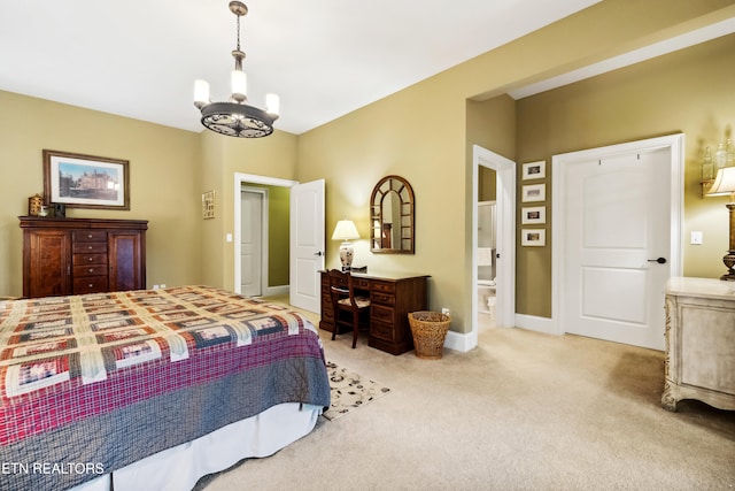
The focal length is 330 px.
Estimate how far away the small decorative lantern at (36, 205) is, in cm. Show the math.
Edges: (35, 193), (35, 216)
True size ≈ 26.7 cm
Size in the image = 216 − 193 = 23 px
Distance = focal length × true size ÷ size in the image = 330 × 26.7 ÷ 23 = 383.1 cm
